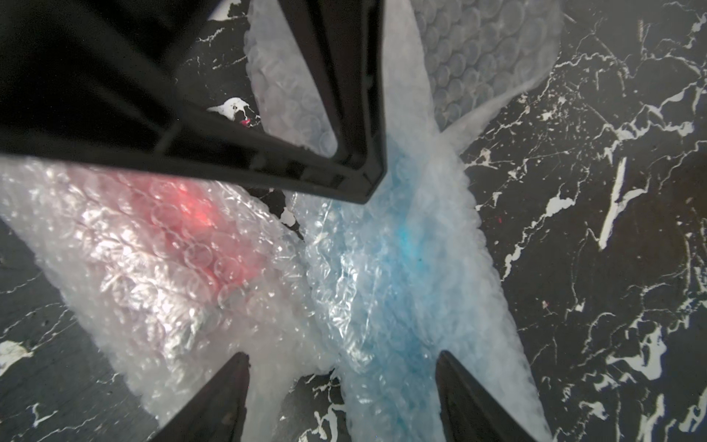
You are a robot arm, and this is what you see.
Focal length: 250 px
Input: How far off is the point at (364, 161) from whoever took this picture? Reply in plain English.
Output: The depth is 70 mm.
Input: Measure the straight-line distance from the point at (334, 403) to the point at (603, 89). Reply in plain English.
Output: approx 322 mm
Input: dist the point at (364, 161) to the point at (72, 317)? Reply in plain English.
Output: About 177 mm apart.
Input: Camera-to-point at (571, 326) range? Reply in plain English.
Output: Approximately 179 mm.
Input: what is distance of the point at (482, 379) to the camera
Reply in plain English.
Output: 118 mm, roughly.
Input: In this picture, how far from the camera is the point at (334, 403)? Reply in plain English.
Output: I'd estimate 147 mm.
Input: how far away is the point at (603, 89) from the camera in this shot
Reply in plain English.
Output: Looks like 217 mm.
Input: Checking: how far is the point at (482, 379) from the point at (496, 245)? Reply in plain English.
Output: 92 mm or so.
